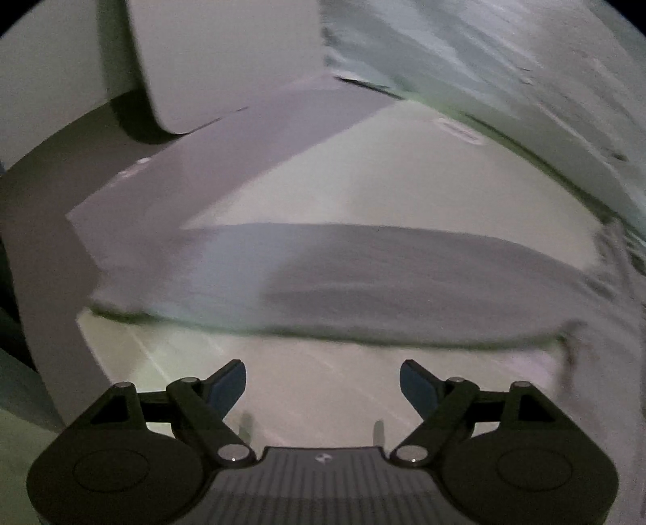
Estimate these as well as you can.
> please estimate depth for the white panel at pixel (226, 61)
0.362 m
> From where the camera stands, is the spot at (271, 64) or the spot at (534, 213) closer?
The spot at (534, 213)
> So how far away from us is the spot at (256, 178) in this picture?
0.330 m
> How much greater is the camera distance to the spot at (105, 205) than to the spot at (348, 346)?
0.070 m
> Guess how far the spot at (165, 140) is from the lens.
0.380 m
> Estimate the distance from the camera to the spot at (398, 57).
0.419 m
